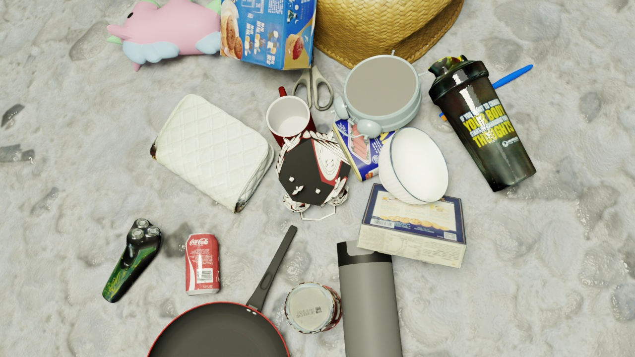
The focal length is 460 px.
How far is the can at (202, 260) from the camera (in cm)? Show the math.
Edges: (201, 233), (203, 294)
Actual size parallel to the image plane ~ 10.0 cm
Apparent size = sqrt((203 - 201)**2 + (294 - 233)**2) = 61 px
Distance = focal length * actual size / apparent size = 460 * 10.0 / 61 = 75.4 cm
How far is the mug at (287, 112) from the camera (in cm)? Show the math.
Edges: (278, 87), (300, 133)
Actual size parallel to the image plane ~ 8.7 cm
Apparent size = sqrt((300 - 278)**2 + (133 - 87)**2) = 51 px
Distance = focal length * actual size / apparent size = 460 * 8.7 / 51 = 78.5 cm
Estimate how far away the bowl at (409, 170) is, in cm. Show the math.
Edges: (413, 127), (413, 204)
Actual size parallel to the image plane ~ 11.7 cm
Apparent size = 204 - 127 = 77 px
Distance = focal length * actual size / apparent size = 460 * 11.7 / 77 = 69.9 cm
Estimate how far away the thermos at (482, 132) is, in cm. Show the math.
Edges: (445, 56), (508, 186)
Actual size parallel to the image plane ~ 22.8 cm
Apparent size = sqrt((508 - 445)**2 + (186 - 56)**2) = 144 px
Distance = focal length * actual size / apparent size = 460 * 22.8 / 144 = 72.8 cm
